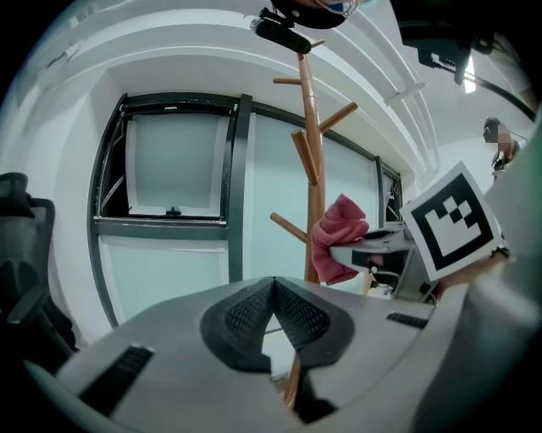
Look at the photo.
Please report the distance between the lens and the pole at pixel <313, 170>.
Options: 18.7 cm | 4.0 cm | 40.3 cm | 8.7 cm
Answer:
18.7 cm
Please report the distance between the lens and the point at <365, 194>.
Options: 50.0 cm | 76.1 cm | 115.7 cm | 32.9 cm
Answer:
115.7 cm
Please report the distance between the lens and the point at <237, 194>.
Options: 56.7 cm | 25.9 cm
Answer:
56.7 cm
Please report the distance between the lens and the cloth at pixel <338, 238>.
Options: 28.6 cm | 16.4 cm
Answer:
16.4 cm
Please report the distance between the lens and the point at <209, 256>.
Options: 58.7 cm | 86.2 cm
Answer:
58.7 cm
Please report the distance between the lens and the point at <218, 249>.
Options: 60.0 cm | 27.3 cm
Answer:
60.0 cm
